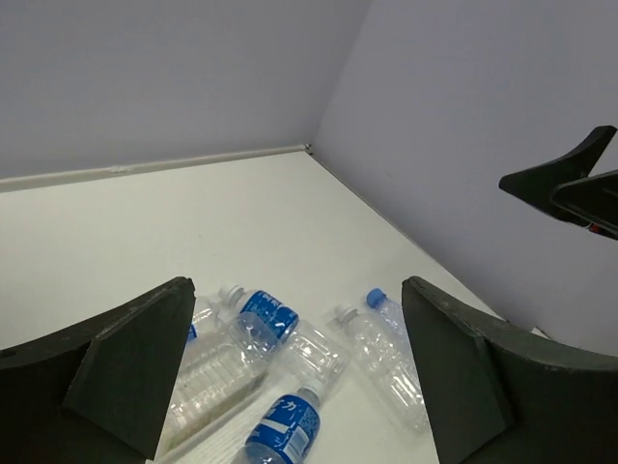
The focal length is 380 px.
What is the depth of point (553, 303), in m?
0.763
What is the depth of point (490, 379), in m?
0.077
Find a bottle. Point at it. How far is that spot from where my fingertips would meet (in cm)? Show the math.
Where the fingertips would meet: at (296, 278), depth ~ 14.9 cm
Bottle: at (284, 435), depth ~ 39.8 cm
Forward = object depth - fingertip depth = 39.8 - 14.9 = 24.9 cm
Right of the fingertips ~ -2.3 cm
Down from the fingertips ~ 19.3 cm
Distance = sqrt(forward**2 + right**2 + down**2) = sqrt(24.9**2 + (-2.3)**2 + 19.3**2) = 31.6 cm
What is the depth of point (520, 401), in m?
0.066
